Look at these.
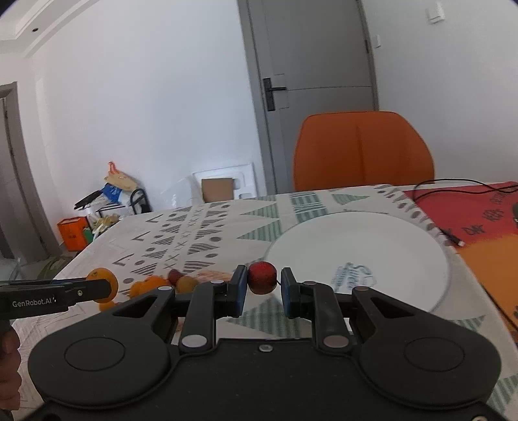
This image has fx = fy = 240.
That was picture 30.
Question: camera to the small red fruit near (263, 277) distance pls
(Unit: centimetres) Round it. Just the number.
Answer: 12

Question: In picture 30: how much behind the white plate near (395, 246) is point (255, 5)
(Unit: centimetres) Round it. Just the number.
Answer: 93

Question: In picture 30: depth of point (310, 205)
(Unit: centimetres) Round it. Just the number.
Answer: 46

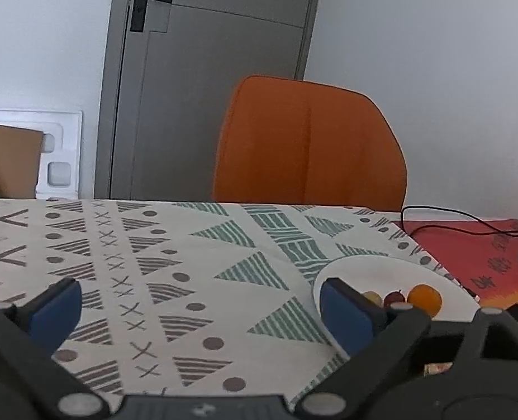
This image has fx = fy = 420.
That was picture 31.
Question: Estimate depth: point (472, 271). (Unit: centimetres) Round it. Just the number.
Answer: 57

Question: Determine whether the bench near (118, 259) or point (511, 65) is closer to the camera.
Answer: bench near (118, 259)

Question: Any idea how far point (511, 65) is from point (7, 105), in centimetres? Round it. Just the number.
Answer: 172

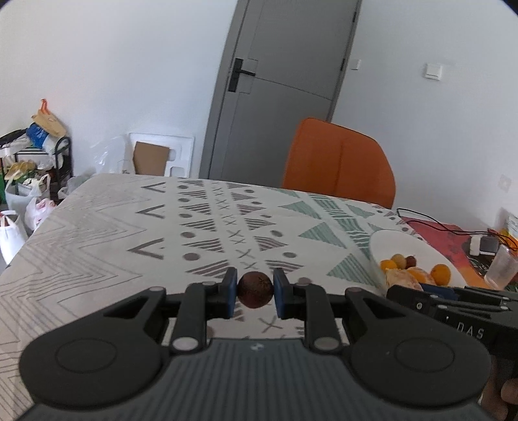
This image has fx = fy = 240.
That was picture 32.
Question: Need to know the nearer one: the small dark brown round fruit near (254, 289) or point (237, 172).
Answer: small dark brown round fruit near (254, 289)

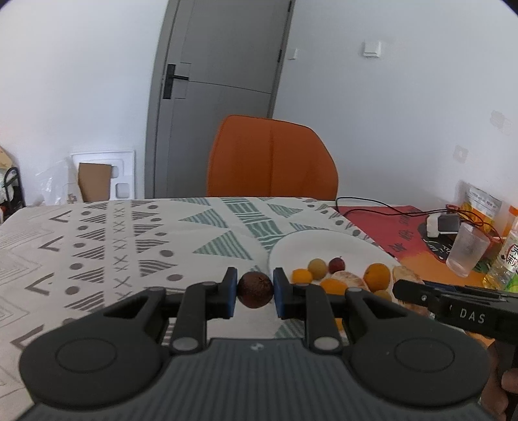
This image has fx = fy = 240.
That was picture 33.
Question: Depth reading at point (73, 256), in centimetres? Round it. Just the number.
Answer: 24

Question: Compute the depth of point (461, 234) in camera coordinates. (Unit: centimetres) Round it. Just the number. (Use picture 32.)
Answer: 61

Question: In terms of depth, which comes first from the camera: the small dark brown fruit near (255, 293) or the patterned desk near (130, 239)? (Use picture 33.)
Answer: small dark brown fruit

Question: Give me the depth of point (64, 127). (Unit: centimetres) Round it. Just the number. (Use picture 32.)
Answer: 119

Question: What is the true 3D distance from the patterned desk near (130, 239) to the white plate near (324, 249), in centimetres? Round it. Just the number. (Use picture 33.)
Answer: 28

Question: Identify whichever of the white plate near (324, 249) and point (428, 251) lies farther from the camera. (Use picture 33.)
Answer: point (428, 251)

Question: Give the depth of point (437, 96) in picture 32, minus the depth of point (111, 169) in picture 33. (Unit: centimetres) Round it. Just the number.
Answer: -56

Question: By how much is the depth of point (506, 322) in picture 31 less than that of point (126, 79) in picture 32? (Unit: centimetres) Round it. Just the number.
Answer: 109

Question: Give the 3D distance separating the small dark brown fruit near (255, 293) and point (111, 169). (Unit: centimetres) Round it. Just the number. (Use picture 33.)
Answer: 157

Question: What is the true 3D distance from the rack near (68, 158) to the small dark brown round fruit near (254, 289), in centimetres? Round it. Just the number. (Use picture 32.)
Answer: 180

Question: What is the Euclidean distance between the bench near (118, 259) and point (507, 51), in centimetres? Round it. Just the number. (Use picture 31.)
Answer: 102

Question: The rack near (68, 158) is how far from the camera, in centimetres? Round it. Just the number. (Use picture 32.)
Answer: 126

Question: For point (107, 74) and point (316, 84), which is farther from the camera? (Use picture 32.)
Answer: point (316, 84)

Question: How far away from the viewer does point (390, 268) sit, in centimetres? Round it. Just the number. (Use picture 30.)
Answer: 25

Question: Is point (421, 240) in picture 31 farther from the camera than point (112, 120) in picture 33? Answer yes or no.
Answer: no

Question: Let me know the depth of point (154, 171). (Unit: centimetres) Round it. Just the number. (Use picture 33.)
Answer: 149

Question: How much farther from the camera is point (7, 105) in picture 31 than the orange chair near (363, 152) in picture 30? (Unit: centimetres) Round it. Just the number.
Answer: 66

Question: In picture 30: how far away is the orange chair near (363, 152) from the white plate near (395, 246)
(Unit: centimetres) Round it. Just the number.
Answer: 54

